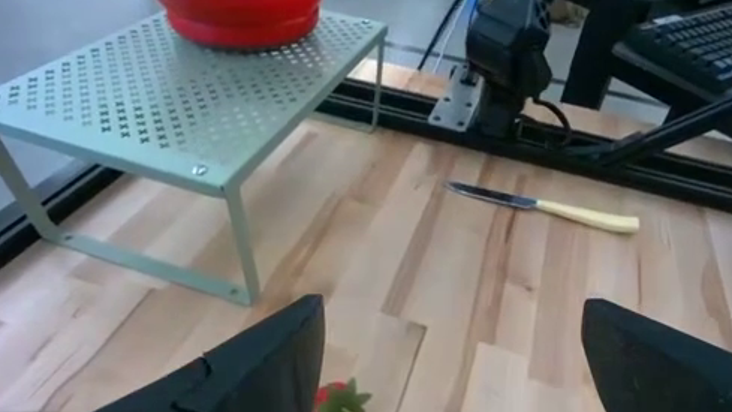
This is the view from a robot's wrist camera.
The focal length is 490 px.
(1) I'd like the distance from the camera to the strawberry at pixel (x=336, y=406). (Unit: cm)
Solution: I'd estimate 31.6 cm.
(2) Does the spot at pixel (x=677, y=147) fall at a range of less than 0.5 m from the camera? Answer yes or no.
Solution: No.
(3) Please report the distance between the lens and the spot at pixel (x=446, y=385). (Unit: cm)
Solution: Maybe 35.7 cm.
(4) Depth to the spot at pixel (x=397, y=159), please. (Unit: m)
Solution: Estimated at 0.578 m.
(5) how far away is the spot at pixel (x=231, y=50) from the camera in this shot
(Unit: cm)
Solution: Estimated at 45.4 cm.
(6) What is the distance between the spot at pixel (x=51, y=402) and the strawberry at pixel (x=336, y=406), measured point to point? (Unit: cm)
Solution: About 19.8 cm, straight-line.
